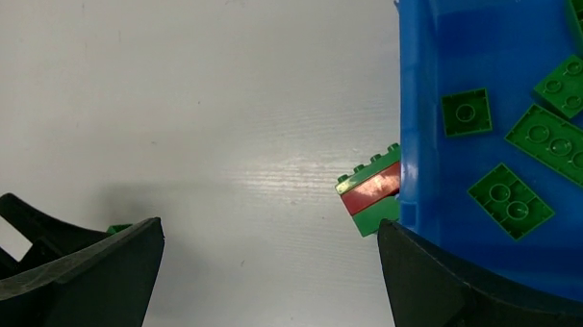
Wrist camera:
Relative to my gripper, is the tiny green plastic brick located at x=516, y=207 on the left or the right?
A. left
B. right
B
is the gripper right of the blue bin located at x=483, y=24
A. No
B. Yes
A
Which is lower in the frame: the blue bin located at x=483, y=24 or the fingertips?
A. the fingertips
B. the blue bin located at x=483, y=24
A
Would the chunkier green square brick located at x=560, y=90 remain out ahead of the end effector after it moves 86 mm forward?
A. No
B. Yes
B
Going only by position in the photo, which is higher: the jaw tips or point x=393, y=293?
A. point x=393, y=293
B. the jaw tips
B
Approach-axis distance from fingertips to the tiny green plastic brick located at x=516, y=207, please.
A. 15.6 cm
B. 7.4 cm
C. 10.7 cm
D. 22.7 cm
B
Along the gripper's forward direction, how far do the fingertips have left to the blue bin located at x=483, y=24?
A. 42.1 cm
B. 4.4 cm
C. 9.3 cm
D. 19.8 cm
D
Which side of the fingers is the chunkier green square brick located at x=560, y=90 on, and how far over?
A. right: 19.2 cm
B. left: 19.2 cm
A
